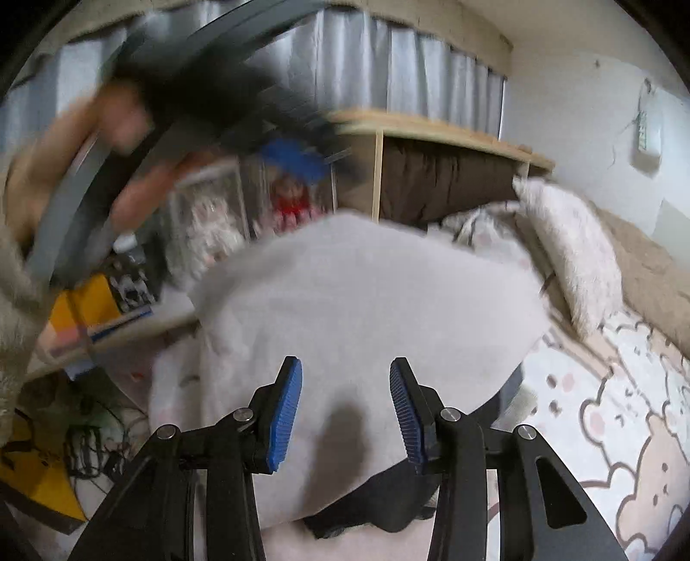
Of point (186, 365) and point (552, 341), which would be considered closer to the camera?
point (186, 365)

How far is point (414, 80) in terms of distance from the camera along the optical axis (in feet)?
2.131

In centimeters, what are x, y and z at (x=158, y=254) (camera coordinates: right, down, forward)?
(-33.6, -7.1, 37.9)

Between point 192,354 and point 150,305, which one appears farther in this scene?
point 150,305

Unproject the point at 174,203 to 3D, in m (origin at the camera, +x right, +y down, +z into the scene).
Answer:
(-0.276, -0.145, 0.340)

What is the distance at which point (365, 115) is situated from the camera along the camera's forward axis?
0.344 metres

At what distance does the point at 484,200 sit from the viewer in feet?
2.148

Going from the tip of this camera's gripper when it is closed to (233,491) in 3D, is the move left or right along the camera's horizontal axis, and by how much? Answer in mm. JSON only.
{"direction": "left", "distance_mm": 28}

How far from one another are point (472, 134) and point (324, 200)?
38.0cm

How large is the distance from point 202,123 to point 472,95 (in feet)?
3.852

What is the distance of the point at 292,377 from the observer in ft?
0.340

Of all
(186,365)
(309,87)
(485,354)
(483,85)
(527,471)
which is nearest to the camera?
(527,471)

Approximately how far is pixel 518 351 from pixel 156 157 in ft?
0.850

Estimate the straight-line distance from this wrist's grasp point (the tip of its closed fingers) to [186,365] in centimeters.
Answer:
29.2

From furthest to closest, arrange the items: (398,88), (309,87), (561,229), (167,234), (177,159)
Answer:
(398,88)
(309,87)
(561,229)
(167,234)
(177,159)

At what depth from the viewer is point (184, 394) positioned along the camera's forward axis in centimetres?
27.2

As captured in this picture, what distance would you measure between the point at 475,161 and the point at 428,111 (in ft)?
1.180

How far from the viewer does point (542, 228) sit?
466mm

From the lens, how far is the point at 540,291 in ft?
1.568

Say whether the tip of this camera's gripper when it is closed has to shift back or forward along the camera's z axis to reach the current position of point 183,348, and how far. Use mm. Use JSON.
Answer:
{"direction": "forward", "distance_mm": 203}

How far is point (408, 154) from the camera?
1.515 feet

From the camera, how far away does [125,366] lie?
32.7 centimetres

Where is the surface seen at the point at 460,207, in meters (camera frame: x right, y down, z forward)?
(0.293, -0.227, 0.620)

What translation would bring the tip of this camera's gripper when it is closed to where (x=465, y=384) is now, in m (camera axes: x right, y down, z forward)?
(0.075, 0.021, 0.023)

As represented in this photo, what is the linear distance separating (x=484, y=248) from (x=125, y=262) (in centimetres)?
75.2

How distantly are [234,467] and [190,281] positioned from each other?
433 mm

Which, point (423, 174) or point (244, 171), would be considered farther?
point (423, 174)
